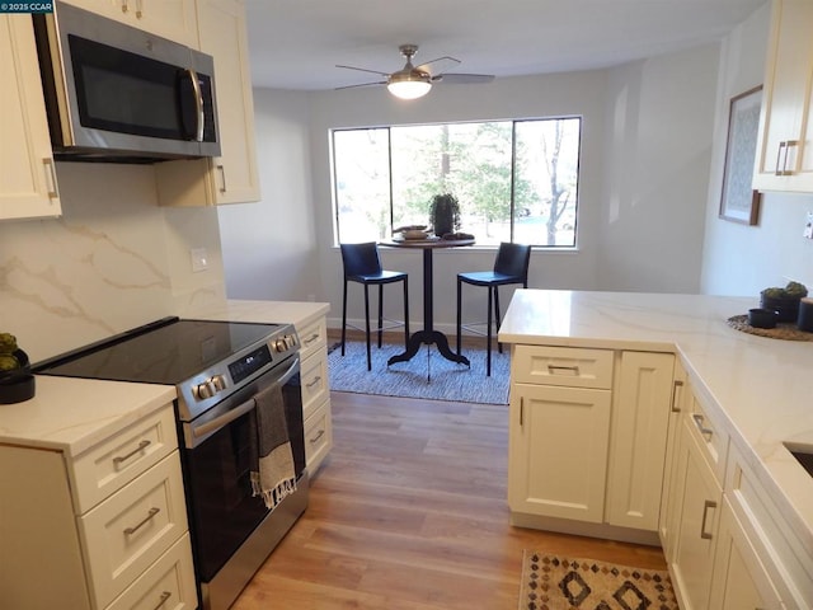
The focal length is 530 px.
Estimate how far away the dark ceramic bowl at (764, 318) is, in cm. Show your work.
Edge pixels: (747, 318), (777, 318)
Actual size ≈ 11.5 cm
Size in pixels = 777 - 747 = 30 px
Depth = focal length × actual size / size in pixels = 530 × 11.5 / 30 = 203.2 cm
